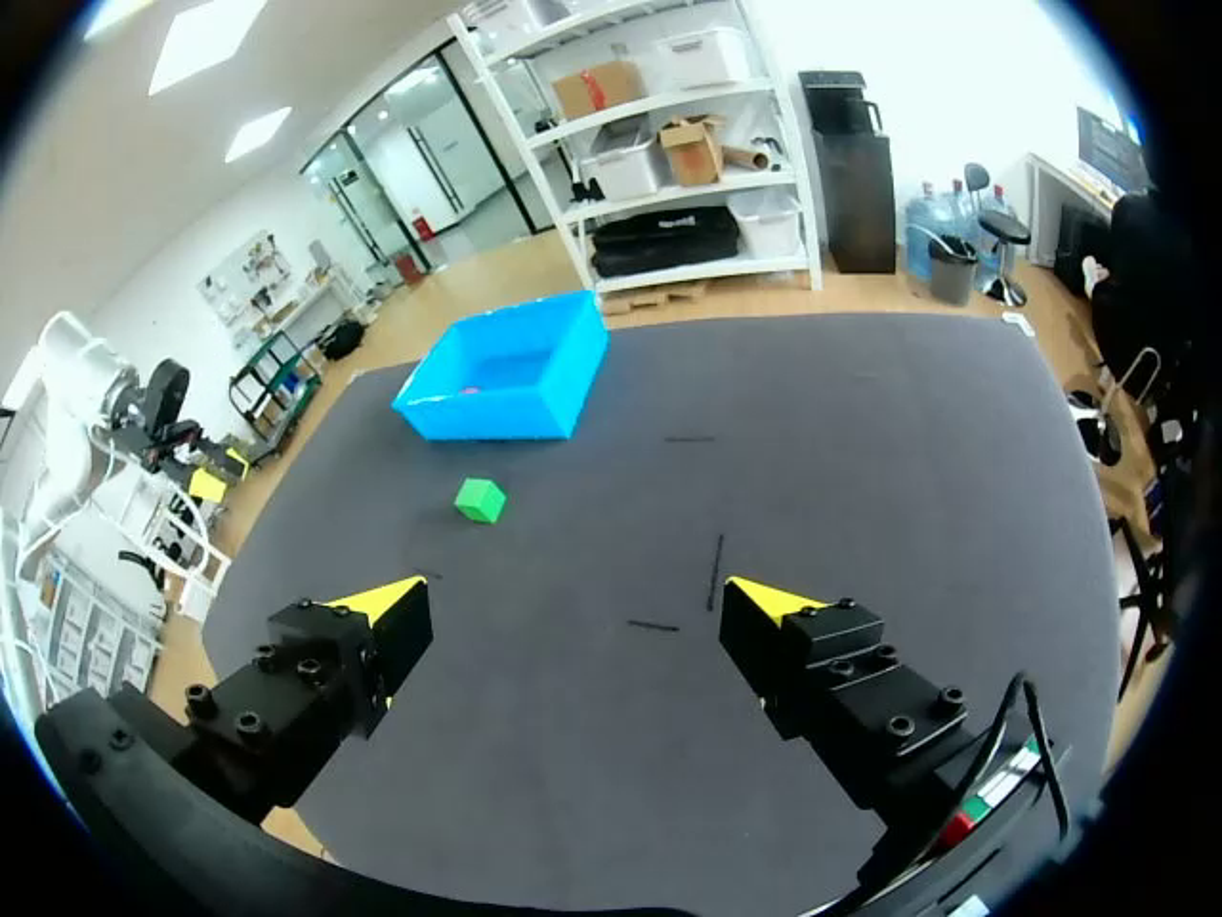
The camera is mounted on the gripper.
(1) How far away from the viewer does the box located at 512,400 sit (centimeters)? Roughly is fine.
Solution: 37 centimeters or so.
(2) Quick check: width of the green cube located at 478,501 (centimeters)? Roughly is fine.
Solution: Maybe 5 centimeters.
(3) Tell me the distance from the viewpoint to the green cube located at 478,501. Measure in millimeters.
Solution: I'd say 353 millimeters.
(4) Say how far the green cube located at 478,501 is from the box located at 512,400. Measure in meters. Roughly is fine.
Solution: Somewhere around 0.10 meters.
